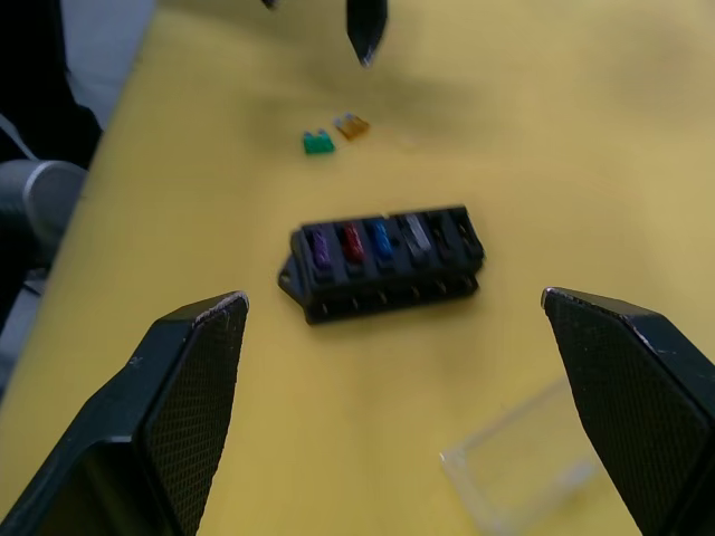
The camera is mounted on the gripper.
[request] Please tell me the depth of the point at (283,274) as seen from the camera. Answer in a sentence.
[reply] The estimated depth of the point at (283,274) from the camera is 21.7 cm.
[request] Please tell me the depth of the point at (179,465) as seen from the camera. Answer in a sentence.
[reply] The estimated depth of the point at (179,465) from the camera is 6.4 cm.
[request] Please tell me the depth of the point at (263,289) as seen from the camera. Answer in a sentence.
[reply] The estimated depth of the point at (263,289) from the camera is 21.9 cm.
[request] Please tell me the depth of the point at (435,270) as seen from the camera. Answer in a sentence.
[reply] The estimated depth of the point at (435,270) from the camera is 20.7 cm.
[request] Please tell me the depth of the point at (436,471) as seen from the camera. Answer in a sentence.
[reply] The estimated depth of the point at (436,471) from the camera is 18.6 cm.
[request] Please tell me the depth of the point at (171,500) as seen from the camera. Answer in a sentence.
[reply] The estimated depth of the point at (171,500) from the camera is 6.2 cm.
